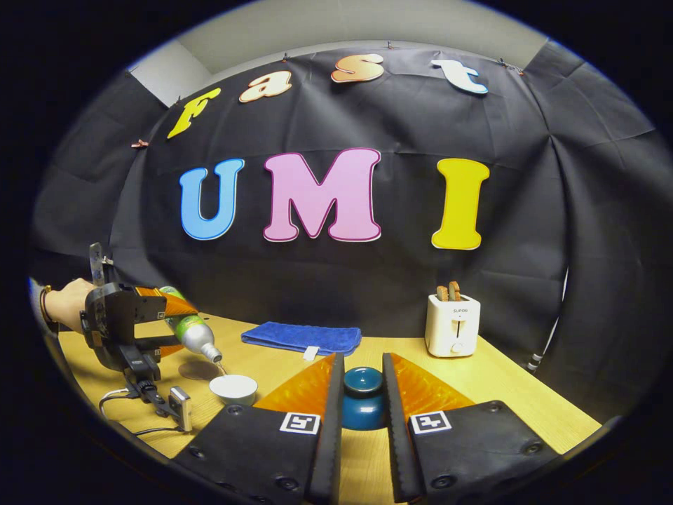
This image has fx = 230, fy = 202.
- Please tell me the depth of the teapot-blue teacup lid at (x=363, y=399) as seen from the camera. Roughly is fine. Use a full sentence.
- From where the picture was taken, the teapot-blue teacup lid at (x=363, y=399) is about 95 millimetres away.
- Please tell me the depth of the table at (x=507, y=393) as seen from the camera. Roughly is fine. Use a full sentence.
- From where the picture was taken, the table at (x=507, y=393) is about 248 millimetres away.
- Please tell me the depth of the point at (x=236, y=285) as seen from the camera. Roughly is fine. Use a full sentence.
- From where the picture was taken, the point at (x=236, y=285) is about 807 millimetres away.
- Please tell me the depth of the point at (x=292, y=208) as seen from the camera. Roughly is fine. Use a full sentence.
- From where the picture was taken, the point at (x=292, y=208) is about 737 millimetres away.
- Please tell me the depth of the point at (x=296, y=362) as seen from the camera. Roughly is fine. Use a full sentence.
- From where the picture was taken, the point at (x=296, y=362) is about 523 millimetres away.
